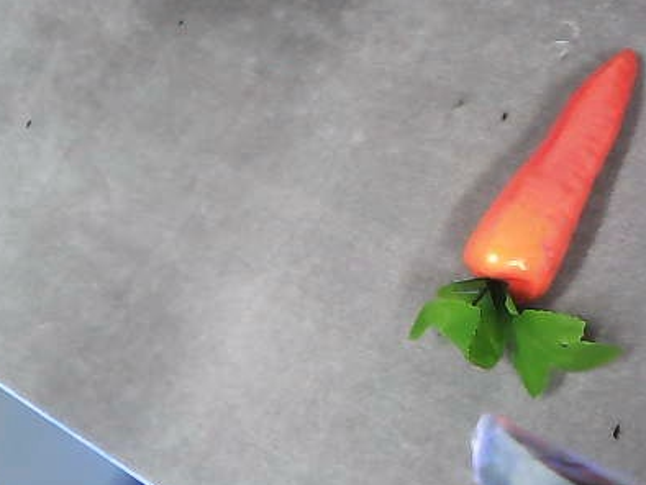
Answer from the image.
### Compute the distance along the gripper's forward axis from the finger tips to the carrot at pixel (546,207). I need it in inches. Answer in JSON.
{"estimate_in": 8.0}

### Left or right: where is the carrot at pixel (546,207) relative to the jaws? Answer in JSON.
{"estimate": "right"}

